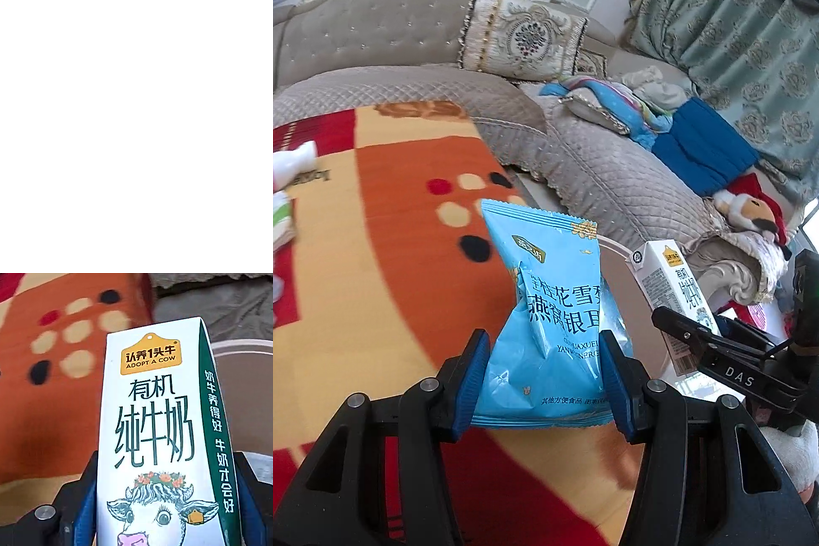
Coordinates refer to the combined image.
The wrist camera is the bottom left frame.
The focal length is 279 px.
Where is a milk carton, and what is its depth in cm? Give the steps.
Position in the image: (160, 465)
Edges: (97, 467), (233, 461)
Apparent size = √((233 − 97)² + (467 − 461)²) = 136 px
Real size ≈ 4.7 cm
Depth = focal length × real size / apparent size = 279 × 4.7 / 136 = 9.6 cm
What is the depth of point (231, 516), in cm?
7.9
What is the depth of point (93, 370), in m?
0.229
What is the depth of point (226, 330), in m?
0.938
